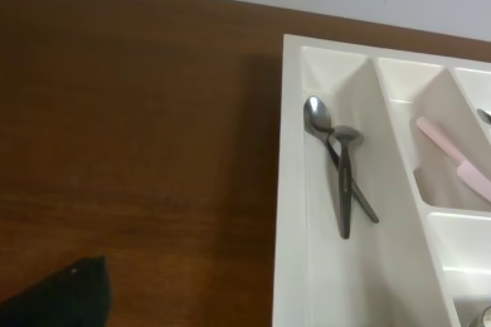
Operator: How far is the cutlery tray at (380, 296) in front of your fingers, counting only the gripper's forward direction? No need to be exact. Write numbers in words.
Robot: One hundred twenty-three millimetres.
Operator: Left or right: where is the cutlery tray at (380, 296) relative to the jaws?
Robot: Right.
